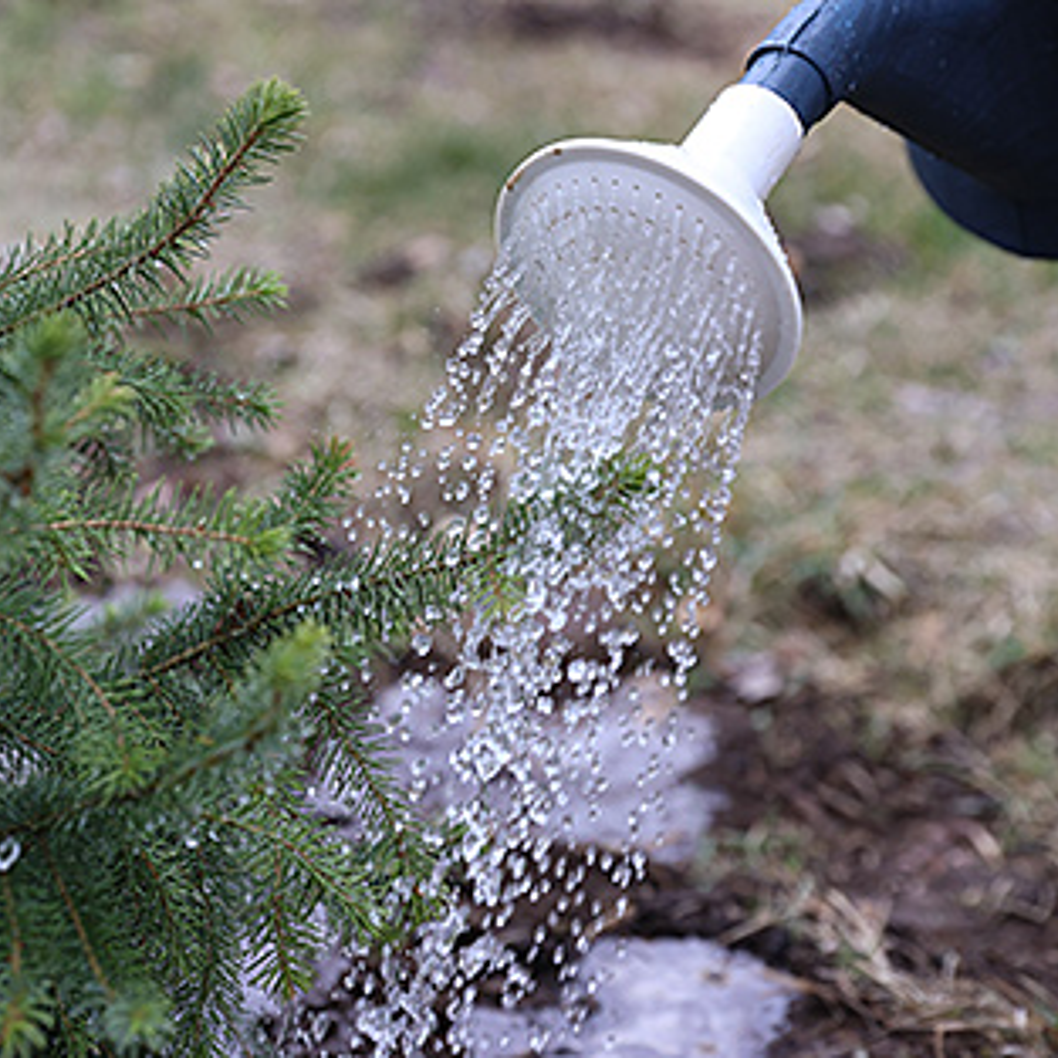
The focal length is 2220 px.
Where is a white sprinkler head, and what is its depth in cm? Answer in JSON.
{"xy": [667, 211], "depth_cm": 65.0}
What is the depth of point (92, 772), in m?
0.578
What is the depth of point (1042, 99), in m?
0.799
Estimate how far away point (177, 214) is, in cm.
64.4
